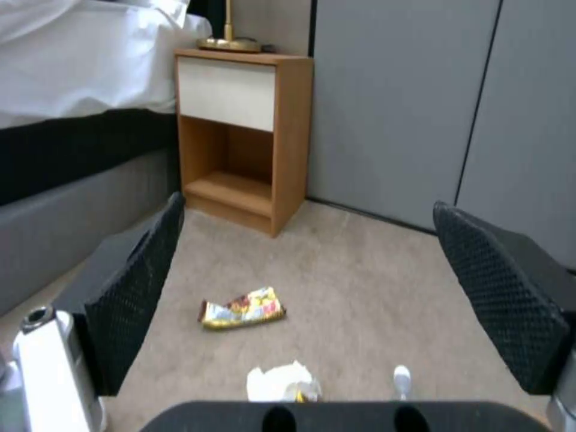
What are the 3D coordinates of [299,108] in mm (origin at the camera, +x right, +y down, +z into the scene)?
(38, -274, 992)

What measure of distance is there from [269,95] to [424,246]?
637mm

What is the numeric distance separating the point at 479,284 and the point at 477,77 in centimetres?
100.4

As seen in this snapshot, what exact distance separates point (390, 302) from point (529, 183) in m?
0.57

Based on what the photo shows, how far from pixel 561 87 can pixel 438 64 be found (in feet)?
1.06

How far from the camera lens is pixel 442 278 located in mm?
854

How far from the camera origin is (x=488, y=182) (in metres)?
0.95

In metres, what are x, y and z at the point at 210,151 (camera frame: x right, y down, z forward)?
(-0.312, -0.195, 1.176)

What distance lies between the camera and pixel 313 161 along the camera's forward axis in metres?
1.18

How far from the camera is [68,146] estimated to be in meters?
0.73

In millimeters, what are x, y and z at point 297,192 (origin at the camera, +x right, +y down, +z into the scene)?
(37, -67, 1130)

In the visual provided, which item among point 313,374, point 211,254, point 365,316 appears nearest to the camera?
point 313,374

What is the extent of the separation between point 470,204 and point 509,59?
0.35m

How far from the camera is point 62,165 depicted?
72.3 cm

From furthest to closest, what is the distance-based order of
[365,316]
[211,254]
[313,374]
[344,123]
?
[344,123], [211,254], [365,316], [313,374]

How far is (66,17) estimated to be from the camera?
64.8 centimetres

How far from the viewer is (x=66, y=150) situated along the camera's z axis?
0.72 meters

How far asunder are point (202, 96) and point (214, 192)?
0.26m

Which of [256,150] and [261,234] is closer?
[261,234]

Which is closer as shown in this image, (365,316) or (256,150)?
(365,316)

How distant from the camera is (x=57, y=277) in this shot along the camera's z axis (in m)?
0.75

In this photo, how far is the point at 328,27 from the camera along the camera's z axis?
39.74 inches
